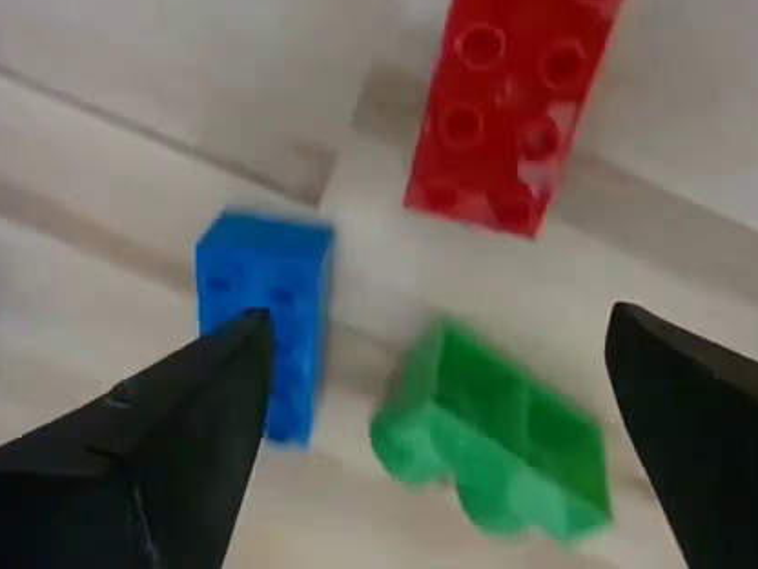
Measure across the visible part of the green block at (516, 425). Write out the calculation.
True size ~ 4.2 cm
Endpoints: (461, 501), (546, 385)
Size in the image = sqrt((546 - 461)**2 + (501 - 385)**2) = 144 px
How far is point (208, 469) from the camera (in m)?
0.075
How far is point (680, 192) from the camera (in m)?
0.147
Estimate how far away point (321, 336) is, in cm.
16.6
